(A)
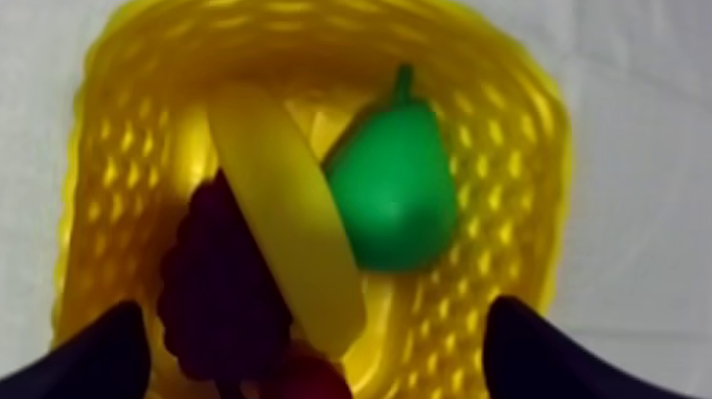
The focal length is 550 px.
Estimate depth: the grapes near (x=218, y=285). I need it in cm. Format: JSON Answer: {"answer_cm": 22.5}
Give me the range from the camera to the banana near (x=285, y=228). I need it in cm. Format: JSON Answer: {"answer_cm": 20.6}
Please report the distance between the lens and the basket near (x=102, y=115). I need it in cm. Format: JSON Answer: {"answer_cm": 17.0}
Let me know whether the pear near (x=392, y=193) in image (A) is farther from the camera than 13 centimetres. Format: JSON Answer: {"answer": true}
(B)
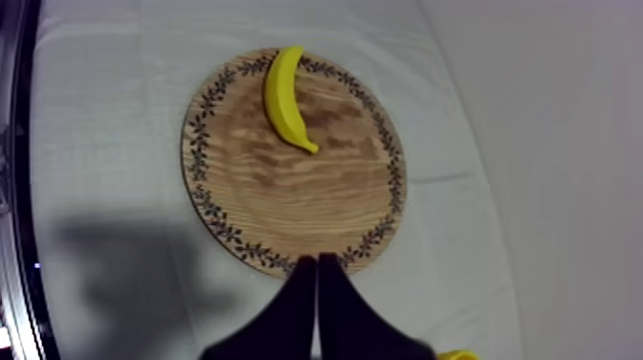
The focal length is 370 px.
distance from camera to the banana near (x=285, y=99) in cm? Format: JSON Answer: {"answer_cm": 42.9}
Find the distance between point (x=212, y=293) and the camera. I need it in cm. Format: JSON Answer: {"answer_cm": 35.9}
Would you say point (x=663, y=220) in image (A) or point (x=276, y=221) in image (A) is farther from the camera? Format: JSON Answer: {"answer": "point (x=663, y=220) in image (A)"}
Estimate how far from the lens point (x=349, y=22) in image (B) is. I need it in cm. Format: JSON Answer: {"answer_cm": 57.0}
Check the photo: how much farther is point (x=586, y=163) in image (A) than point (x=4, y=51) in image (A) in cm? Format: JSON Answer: {"answer_cm": 7.7}
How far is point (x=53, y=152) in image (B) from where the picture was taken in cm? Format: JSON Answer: {"answer_cm": 30.6}
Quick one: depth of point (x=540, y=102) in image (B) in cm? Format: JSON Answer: {"answer_cm": 54.7}
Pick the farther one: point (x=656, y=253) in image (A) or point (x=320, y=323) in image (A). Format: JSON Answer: {"answer": "point (x=656, y=253) in image (A)"}
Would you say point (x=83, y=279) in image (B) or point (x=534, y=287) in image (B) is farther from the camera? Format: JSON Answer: {"answer": "point (x=534, y=287) in image (B)"}
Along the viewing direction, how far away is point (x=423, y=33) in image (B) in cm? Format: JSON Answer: {"answer_cm": 66.1}
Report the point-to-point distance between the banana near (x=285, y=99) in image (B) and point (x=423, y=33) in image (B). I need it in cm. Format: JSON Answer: {"answer_cm": 37.6}
